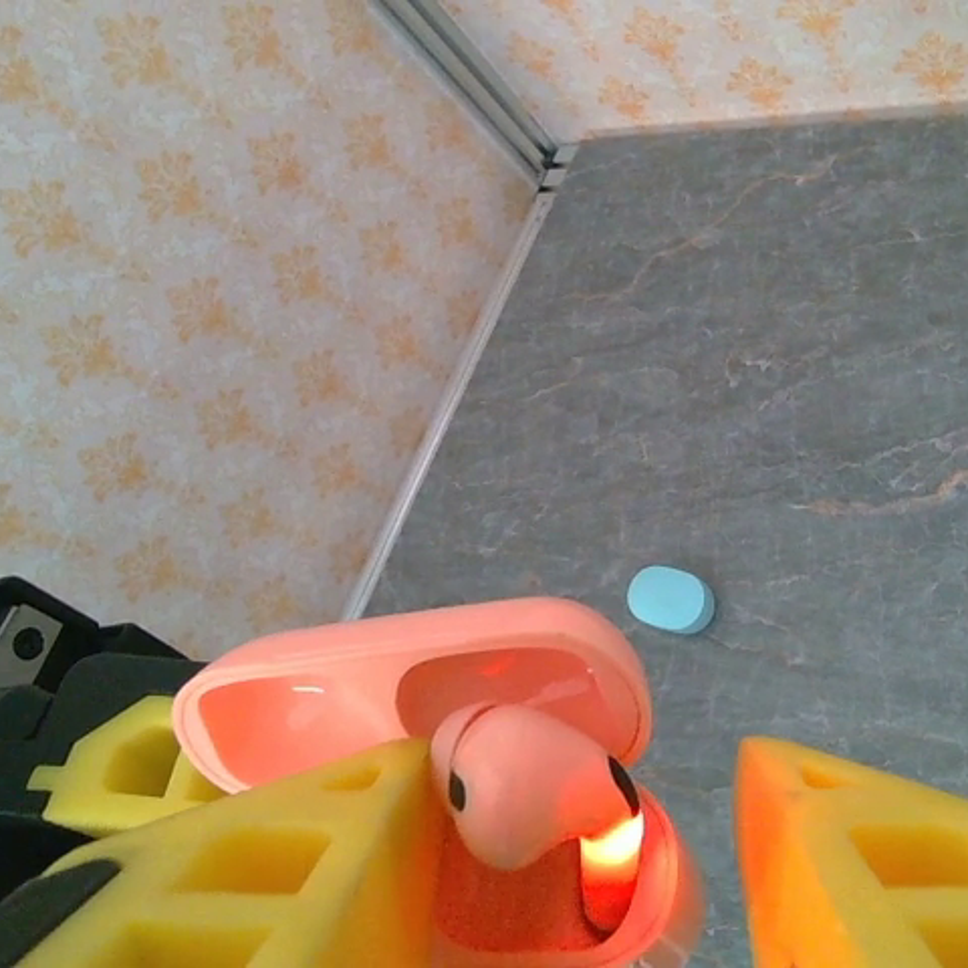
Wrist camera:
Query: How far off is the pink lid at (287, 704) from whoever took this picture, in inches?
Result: 3.8 in
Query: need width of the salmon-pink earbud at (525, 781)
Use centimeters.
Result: 1.7 cm
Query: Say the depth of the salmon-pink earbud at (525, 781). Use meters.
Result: 0.081 m
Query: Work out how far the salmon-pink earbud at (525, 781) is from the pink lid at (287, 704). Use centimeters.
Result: 3.5 cm
